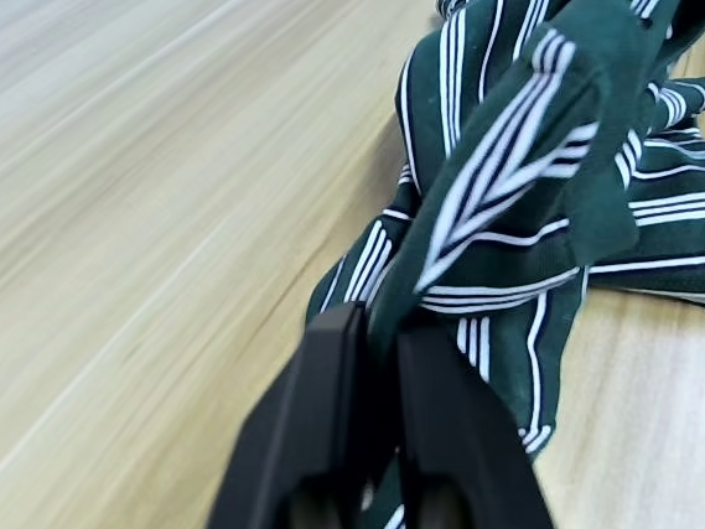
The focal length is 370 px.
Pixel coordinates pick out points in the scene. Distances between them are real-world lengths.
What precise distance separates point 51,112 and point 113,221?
0.155m

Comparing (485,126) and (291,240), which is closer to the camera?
(485,126)

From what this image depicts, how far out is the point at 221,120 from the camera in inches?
10.35

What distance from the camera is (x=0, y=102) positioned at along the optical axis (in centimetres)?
31.4

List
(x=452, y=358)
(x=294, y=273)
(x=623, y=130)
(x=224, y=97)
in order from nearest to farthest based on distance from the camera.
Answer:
(x=452, y=358) < (x=623, y=130) < (x=294, y=273) < (x=224, y=97)

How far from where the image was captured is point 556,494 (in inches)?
4.32

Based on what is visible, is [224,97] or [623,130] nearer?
[623,130]

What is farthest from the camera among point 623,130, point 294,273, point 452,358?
point 294,273

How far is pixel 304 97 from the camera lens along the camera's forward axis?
269mm

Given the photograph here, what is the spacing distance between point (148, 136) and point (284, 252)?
151mm

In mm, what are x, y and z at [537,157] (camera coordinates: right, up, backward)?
(35, 20, -75)

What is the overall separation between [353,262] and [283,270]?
43mm

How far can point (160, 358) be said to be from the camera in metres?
0.159

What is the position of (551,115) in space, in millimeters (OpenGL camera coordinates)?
(38, 28, -75)

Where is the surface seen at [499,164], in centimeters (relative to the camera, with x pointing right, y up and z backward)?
(2.8, 1.9, -7.5)

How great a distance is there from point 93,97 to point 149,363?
0.251 m

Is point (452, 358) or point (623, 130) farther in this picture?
point (623, 130)

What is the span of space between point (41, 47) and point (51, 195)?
24.0 cm

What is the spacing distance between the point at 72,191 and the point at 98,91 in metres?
0.119

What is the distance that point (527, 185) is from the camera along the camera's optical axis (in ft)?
0.250

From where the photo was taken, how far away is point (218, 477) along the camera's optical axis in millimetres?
125

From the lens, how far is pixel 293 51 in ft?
1.021

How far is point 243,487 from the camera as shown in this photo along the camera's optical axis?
0.162 feet
